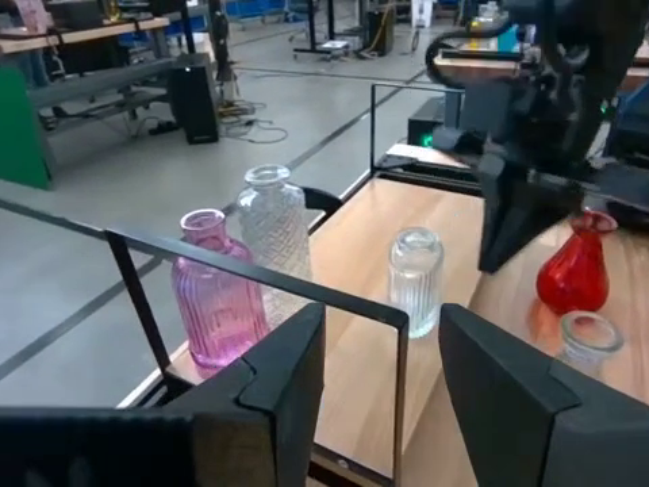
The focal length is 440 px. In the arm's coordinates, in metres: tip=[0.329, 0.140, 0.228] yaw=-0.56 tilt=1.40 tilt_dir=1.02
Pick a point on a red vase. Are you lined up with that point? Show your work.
Red vase: at (572, 286)
Spot straight below the gripper: below the picture
Gap right in the picture ≈ 0.204 m
Gap up in the picture ≈ 0.272 m
Picture right, in the arm's axes = (cos(yaw), sin(yaw)) = (cos(-0.56), sin(-0.56)) = (0.847, -0.531)
Picture up, in the arm's axes = (-sin(yaw), cos(yaw)) = (0.531, 0.847)
Move = gap right × picture right + gap up × picture up = 0.204 × (0.847, -0.531) + 0.272 × (0.531, 0.847) = (0.317, 0.122) m
New position = tip + move = (0.329, 0.140) + (0.317, 0.122) = (0.646, 0.262) m
Length of the move = √(0.317² + 0.122²) = 0.340 m
Lined up (within 0.02 m)? 0.340 ≥ 0.02, so no
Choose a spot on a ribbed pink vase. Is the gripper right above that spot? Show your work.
Ribbed pink vase: at (218, 296)
Spot straight below the gripper: below the picture
Gap right in the picture ≈ -0.105 m
Gap up in the picture ≈ 0.160 m
Picture right, in the arm's axes = (cos(yaw), sin(yaw)) = (cos(-0.56), sin(-0.56)) = (0.847, -0.531)
Picture up, in the arm's axes = (-sin(yaw), cos(yaw)) = (0.531, 0.847)
Move = gap right × picture right + gap up × picture up = -0.105 × (0.847, -0.531) + 0.160 × (0.531, 0.847) = (-0.004, 0.191) m
New position = tip + move = (0.329, 0.140) + (-0.004, 0.191) = (0.325, 0.331) m
Length of the move = √((-0.004)² + 0.191²) = 0.191 m
Lined up (within 0.02 m)? 0.191 ≥ 0.02, so no
